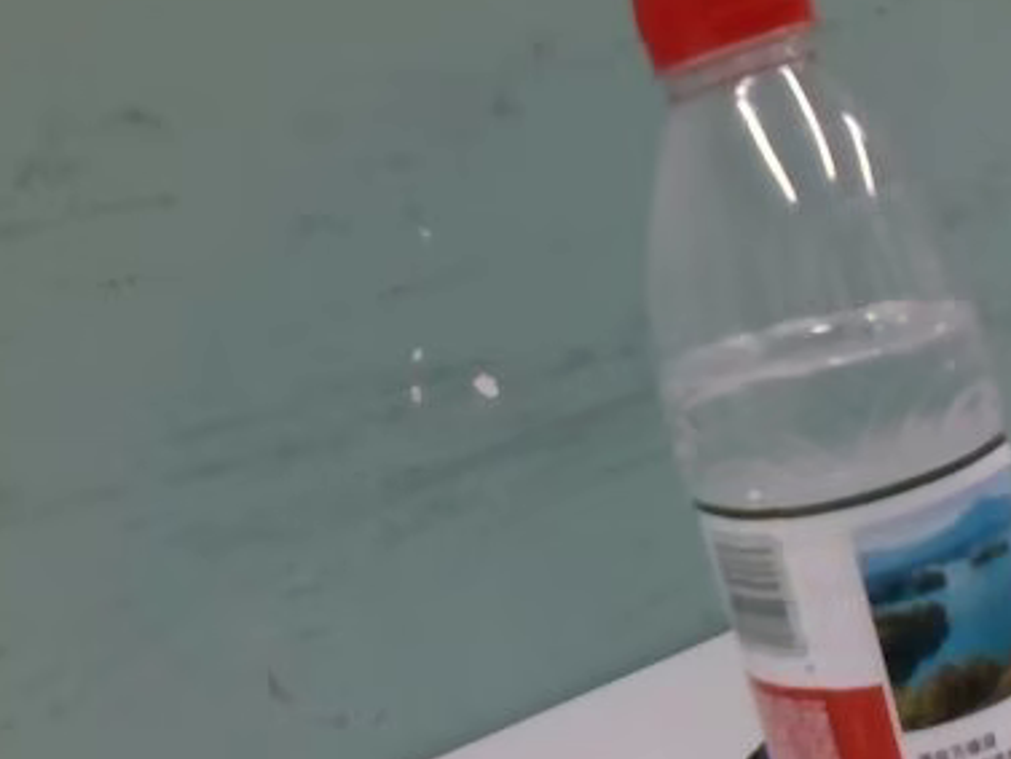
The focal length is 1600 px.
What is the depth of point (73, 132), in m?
0.510
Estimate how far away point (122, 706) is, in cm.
53.8
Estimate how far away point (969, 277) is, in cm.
67.2
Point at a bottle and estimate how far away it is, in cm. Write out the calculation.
Pixel: (829, 387)
Endpoints: (704, 523), (1003, 436)
Size in the image = √((1003 − 704)² + (523 − 436)²) = 311 px
Physical size ≈ 5.8 cm
Distance from the camera = focal length × physical size / size in the image = 1600 × 5.8 / 311 = 29.8 cm
